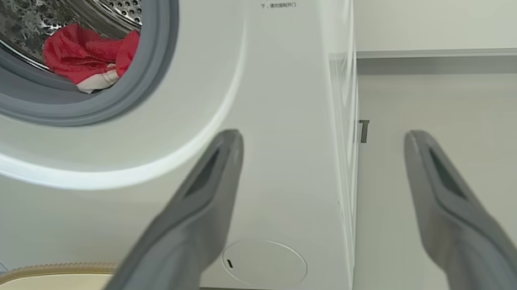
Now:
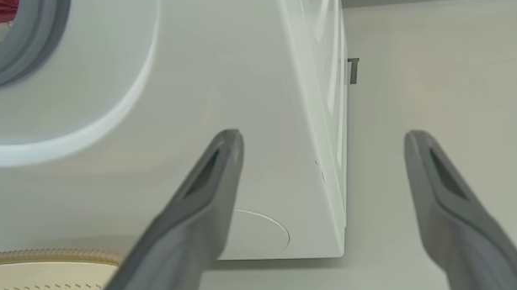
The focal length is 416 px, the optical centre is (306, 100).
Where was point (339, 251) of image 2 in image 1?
[349, 287]
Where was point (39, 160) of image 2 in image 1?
[111, 186]
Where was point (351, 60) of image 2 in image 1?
[362, 121]
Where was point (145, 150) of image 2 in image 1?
hidden
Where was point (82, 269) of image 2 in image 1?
hidden
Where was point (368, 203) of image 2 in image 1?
[374, 248]
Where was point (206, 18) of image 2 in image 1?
[272, 87]
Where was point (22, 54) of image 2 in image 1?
[121, 100]
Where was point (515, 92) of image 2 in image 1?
[507, 160]
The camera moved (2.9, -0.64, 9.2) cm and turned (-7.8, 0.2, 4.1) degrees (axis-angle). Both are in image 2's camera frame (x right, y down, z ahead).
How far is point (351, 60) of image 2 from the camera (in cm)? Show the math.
In image 1: (362, 121)
Lens distortion: small
Corrected for the turn = (362, 121) rotated by (7.8, -0.2, -4.1) degrees = (360, 60)
Parallax in x = 360 − 351 = 9 px, too small to triangulate
Estimated depth ≈ 76.2 cm
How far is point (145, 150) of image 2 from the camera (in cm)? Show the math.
In image 1: hidden, so can't triangulate
Estimated depth ≈ 34.2 cm
